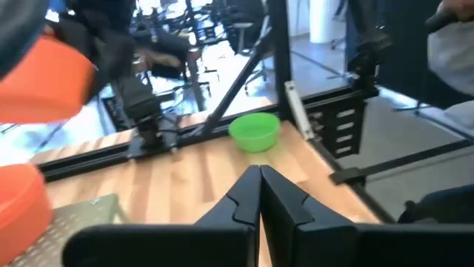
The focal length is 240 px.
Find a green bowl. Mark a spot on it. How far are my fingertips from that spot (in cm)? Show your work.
Where the fingertips would meet: pixel (260, 177), depth ≈ 11.0 cm
Green bowl: pixel (254, 128), depth ≈ 62.0 cm
Forward = object depth - fingertip depth = 62.0 - 11.0 = 51.0 cm
Right of the fingertips ≈ 3.0 cm
Down from the fingertips ≈ -3.8 cm
Straight-line distance = sqrt(forward^2 + right^2 + down^2) = sqrt(51.0^2 + 3.0^2 + (-3.8)^2) = 51.2 cm
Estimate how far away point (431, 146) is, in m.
1.674
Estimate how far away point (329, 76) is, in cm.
303.0
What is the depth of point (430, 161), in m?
1.557
